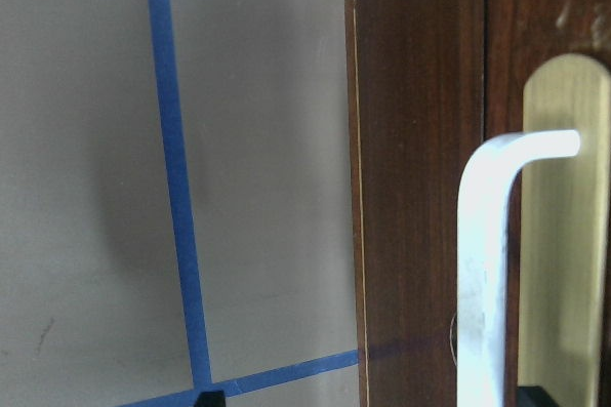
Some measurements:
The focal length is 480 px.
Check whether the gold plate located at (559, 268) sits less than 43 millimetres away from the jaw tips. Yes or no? No
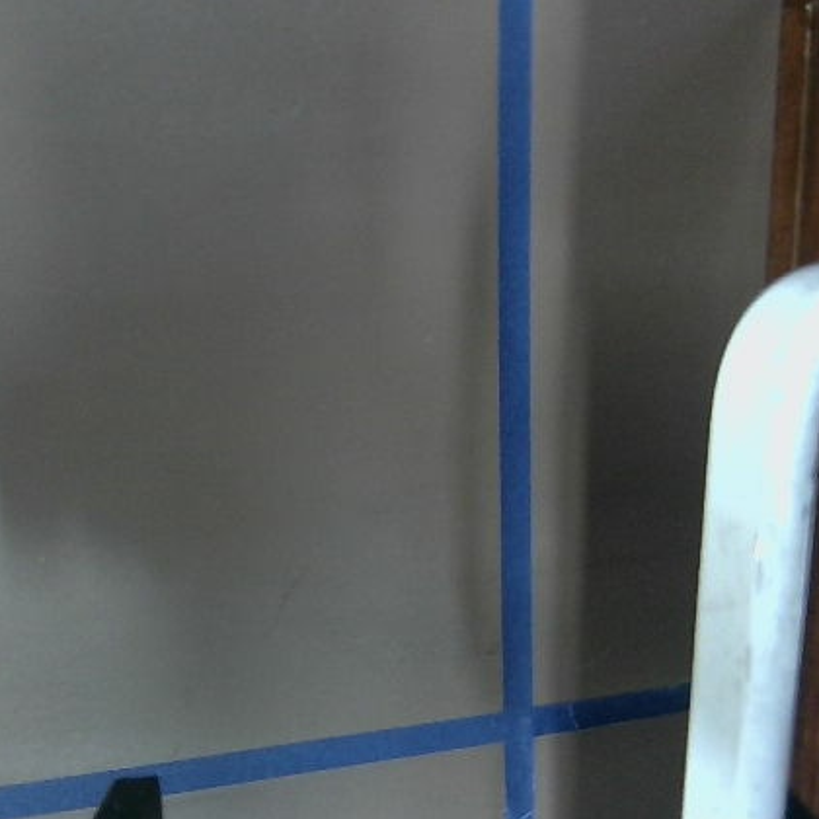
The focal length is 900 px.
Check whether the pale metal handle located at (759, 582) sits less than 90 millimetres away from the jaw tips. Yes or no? Yes
